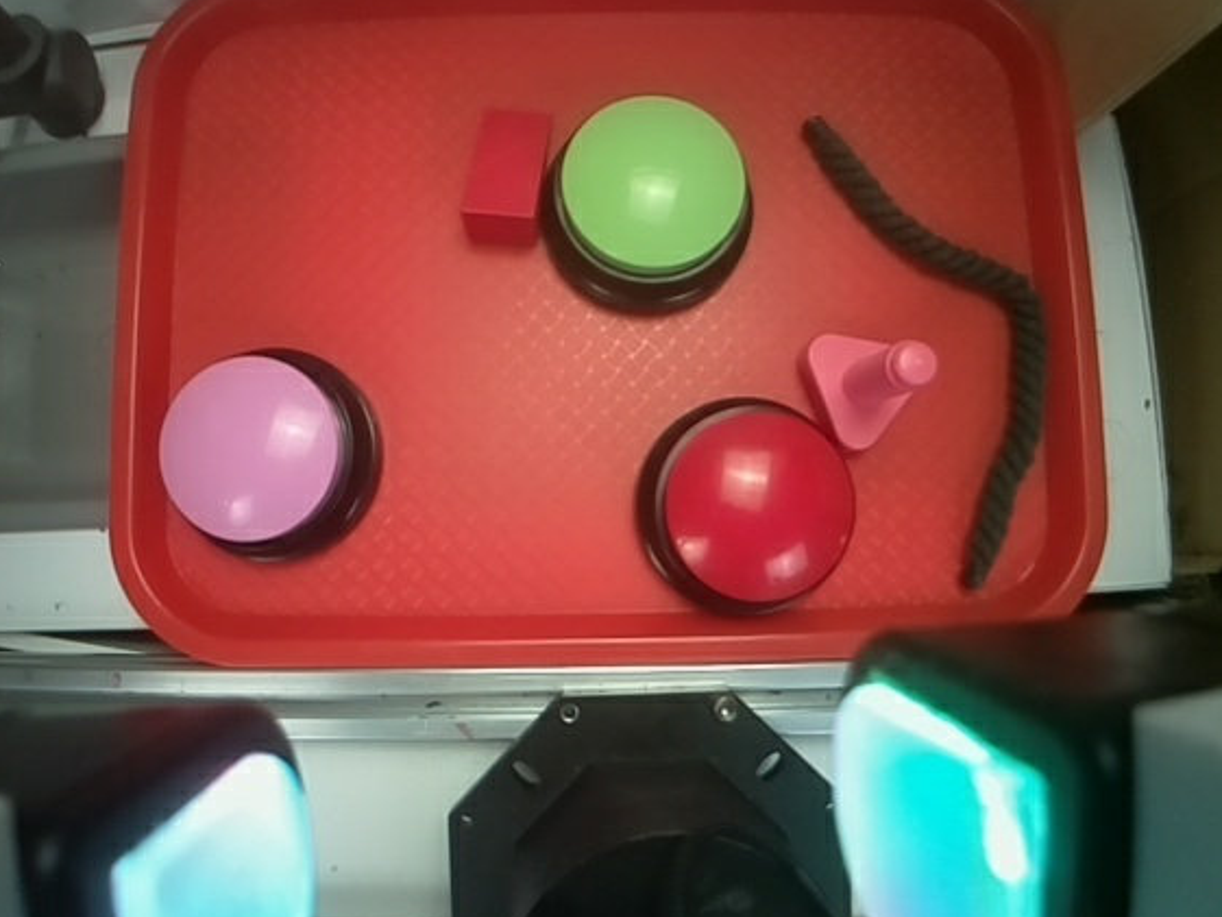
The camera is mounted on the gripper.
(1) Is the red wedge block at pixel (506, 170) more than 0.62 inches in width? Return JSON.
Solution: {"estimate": true}
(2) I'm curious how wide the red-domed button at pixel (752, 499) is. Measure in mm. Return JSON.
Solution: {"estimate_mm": 75}
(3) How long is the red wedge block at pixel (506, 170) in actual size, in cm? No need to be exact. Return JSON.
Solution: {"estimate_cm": 6}
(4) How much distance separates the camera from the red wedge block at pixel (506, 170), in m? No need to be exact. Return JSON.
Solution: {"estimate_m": 0.29}
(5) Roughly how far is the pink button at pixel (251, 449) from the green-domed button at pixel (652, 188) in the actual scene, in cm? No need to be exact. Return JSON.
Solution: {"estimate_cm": 18}
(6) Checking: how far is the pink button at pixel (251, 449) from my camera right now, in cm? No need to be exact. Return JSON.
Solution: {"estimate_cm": 27}
